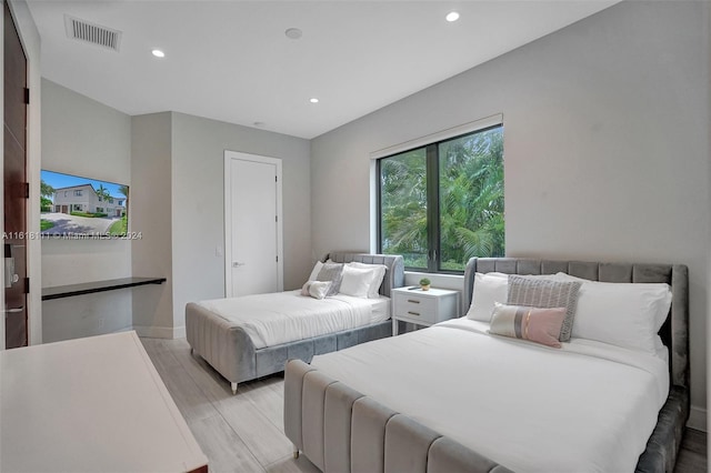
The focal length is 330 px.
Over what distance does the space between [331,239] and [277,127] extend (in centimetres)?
180

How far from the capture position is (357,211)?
454 centimetres

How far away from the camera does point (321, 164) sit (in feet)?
17.1

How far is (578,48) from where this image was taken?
2518 millimetres

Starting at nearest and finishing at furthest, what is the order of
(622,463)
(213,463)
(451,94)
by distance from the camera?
1. (622,463)
2. (213,463)
3. (451,94)

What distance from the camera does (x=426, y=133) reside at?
3.65 metres

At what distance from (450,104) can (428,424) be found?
120 inches

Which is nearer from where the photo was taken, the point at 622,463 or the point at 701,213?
the point at 622,463

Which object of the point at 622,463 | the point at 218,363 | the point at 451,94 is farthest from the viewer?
the point at 451,94

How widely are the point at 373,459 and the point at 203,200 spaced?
395cm

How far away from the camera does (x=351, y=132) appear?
463 cm

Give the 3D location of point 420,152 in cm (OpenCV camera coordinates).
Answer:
(76, -98, 391)

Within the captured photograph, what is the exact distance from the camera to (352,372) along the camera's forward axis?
68.6 inches

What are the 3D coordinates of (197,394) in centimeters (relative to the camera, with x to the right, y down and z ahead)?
(-129, 129, 271)

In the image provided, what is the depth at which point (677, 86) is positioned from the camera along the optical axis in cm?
212

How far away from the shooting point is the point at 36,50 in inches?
99.7

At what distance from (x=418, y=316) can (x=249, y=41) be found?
286 centimetres

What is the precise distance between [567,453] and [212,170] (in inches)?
179

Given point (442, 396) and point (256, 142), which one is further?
point (256, 142)

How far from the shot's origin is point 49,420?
0.77 metres

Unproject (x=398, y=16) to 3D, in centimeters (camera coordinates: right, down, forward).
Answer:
(31, -159, 241)

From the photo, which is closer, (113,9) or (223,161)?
(113,9)

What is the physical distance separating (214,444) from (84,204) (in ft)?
10.1
